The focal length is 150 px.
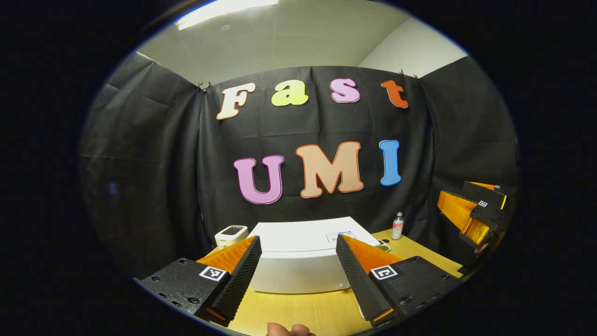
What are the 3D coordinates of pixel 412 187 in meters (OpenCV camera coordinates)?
(0.723, 0.122, 0.743)

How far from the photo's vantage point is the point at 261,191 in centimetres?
82.1

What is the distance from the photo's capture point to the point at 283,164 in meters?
0.816

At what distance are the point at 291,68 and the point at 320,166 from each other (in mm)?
864

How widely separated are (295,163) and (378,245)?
61.8 cm

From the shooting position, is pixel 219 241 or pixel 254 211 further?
pixel 254 211

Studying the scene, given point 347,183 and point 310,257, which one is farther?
point 347,183

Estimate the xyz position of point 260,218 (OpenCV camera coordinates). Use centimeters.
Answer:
(-22.2, 31.4, 81.4)

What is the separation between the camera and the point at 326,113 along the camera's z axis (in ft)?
2.687

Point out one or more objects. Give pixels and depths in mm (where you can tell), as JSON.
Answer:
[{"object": "wooden table", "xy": [298, 312]}, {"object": "white microwave oven", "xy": [298, 261], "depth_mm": 318}, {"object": "small bottle", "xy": [397, 225], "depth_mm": 604}]

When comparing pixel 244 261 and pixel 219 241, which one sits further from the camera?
pixel 219 241

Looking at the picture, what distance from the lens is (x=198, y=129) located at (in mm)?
851

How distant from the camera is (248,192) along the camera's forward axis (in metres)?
0.816

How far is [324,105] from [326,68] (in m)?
0.411

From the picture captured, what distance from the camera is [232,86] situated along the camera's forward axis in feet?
2.913

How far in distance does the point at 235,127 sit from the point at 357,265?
0.956 metres

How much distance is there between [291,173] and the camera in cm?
81.3

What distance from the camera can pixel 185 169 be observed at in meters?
0.740
